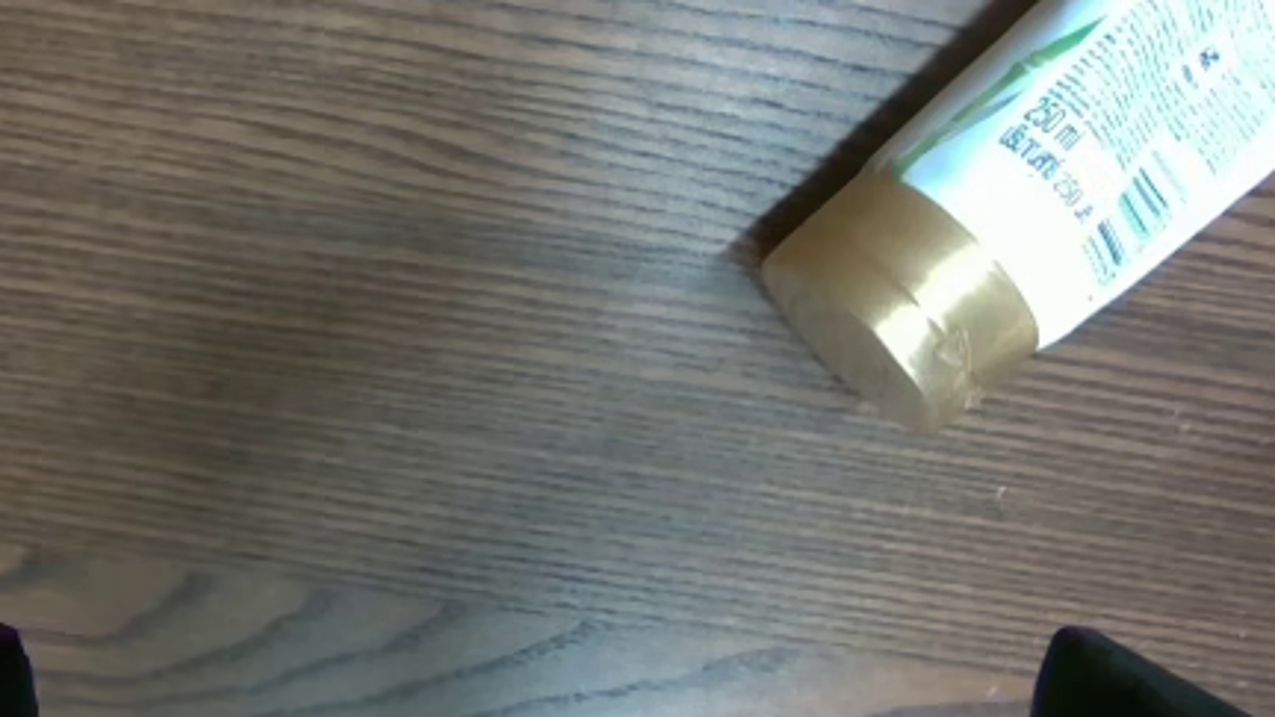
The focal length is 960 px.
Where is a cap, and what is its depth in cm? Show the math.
Position in the image: (898, 296)
Endpoints: (815, 216), (988, 389)
Span in pixels = √((988 − 815)² + (389 − 216)²) = 245 px
True span ≈ 4.5 cm
Distance = focal length × true span ÷ span in pixels = 960 × 4.5 ÷ 245 = 17.6 cm
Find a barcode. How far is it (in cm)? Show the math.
Position in the image: (1140, 219)
Endpoints: (1095, 275), (1158, 190)
Span in pixels = √((1158 − 1095)² + (275 − 190)²) = 106 px
True span ≈ 2.0 cm
Distance = focal length × true span ÷ span in pixels = 960 × 2.0 ÷ 106 = 18.1 cm
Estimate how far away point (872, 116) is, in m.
0.211
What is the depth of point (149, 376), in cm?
22.5
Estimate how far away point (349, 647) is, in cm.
23.5
